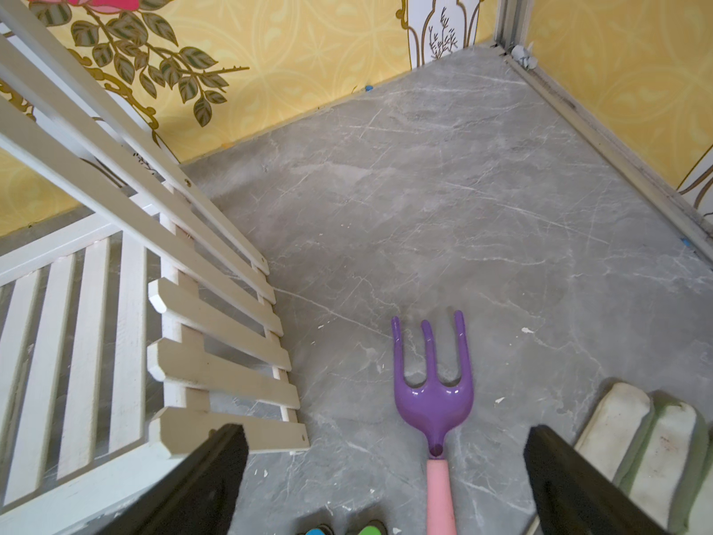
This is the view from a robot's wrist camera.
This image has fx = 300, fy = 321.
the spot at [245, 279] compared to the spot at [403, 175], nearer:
The spot at [245, 279]
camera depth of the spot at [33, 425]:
0.202 meters
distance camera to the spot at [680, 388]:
0.229 meters
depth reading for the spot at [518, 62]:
0.469 meters
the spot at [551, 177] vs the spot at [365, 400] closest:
The spot at [365, 400]
